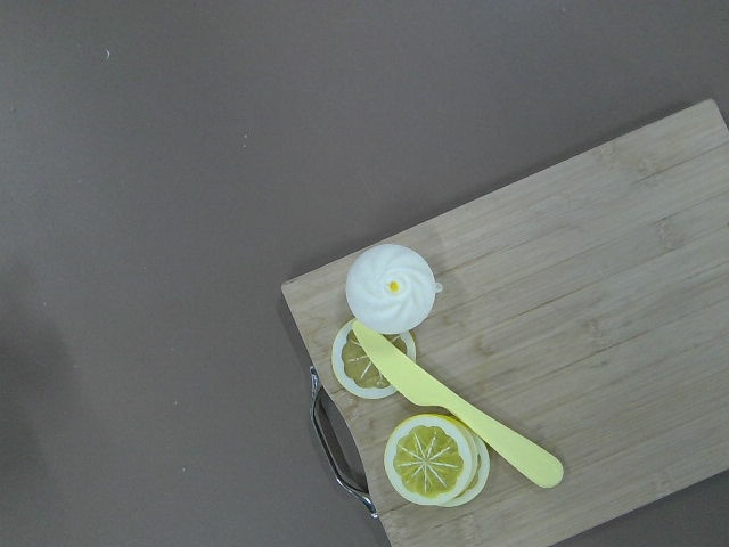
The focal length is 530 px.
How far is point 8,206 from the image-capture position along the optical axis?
15.66 inches

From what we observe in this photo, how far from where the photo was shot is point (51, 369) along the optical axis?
392 mm

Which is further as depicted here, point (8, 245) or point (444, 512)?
point (8, 245)

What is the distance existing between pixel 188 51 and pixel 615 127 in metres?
0.319

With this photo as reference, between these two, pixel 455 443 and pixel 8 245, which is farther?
pixel 8 245

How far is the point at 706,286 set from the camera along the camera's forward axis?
36.7cm

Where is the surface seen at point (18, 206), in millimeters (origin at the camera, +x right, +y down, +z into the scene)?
(-261, -53, 397)

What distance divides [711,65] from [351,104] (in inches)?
10.27

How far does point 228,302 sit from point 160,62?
18.8 centimetres

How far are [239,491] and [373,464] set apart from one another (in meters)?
0.101

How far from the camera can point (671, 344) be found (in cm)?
36.6

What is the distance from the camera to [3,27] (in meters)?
0.403

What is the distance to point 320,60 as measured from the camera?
0.392m

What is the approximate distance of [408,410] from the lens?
36.7 cm

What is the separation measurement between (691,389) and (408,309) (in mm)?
208

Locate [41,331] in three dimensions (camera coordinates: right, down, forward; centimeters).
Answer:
(-24.1, 4.1, 39.4)

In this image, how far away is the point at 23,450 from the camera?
1.282ft

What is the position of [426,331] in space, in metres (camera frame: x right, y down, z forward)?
(0.043, 0.038, 0.370)

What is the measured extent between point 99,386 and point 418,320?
0.241 metres

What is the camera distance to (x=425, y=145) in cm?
38.7

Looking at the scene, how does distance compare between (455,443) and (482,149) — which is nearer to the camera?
(455,443)
